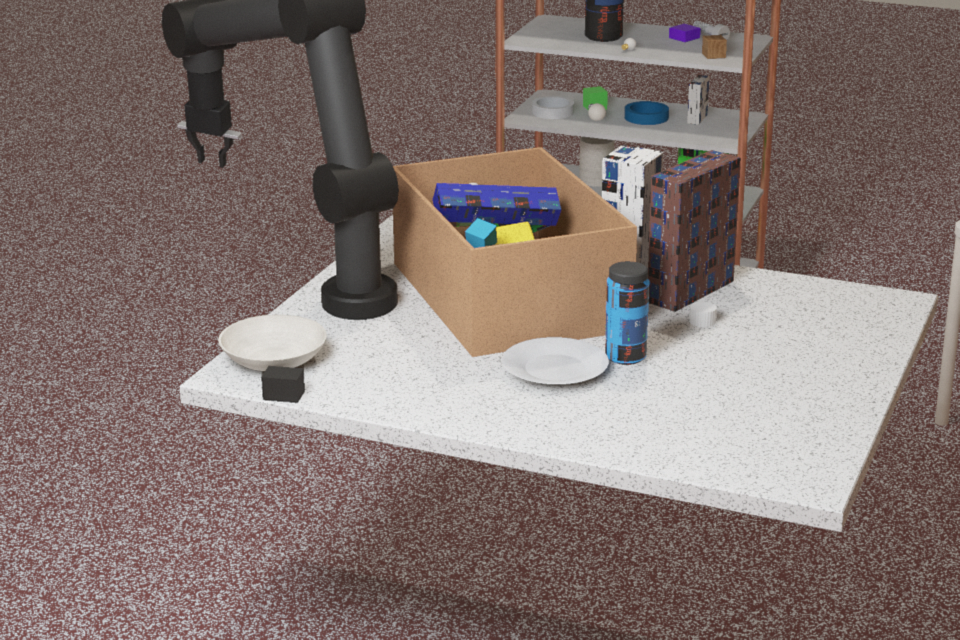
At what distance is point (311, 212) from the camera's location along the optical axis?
16.429 feet

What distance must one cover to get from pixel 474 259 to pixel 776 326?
0.494m

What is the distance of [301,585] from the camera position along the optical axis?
3293 mm

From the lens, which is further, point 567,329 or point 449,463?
point 449,463

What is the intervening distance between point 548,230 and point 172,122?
3.001 metres

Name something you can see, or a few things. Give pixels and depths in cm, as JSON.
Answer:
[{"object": "box", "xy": [497, 203], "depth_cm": 279.7}, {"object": "cube", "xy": [481, 234], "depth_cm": 270.1}]

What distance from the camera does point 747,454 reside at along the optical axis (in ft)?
7.772

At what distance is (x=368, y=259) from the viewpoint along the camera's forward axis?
2747 millimetres

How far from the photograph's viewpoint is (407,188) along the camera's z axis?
2826 millimetres

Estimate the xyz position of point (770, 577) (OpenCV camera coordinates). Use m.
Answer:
(0.535, 0.474, 3.309)

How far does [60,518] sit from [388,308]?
1.084m

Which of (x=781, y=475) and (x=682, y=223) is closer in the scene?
(x=781, y=475)

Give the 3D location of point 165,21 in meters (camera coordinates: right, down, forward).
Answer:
(-0.524, -0.497, 2.991)

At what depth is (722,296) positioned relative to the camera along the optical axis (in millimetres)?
2835

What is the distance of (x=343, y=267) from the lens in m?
2.755

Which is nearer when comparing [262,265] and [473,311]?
[473,311]

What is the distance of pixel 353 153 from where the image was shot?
2687mm

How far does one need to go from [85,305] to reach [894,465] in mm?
2004
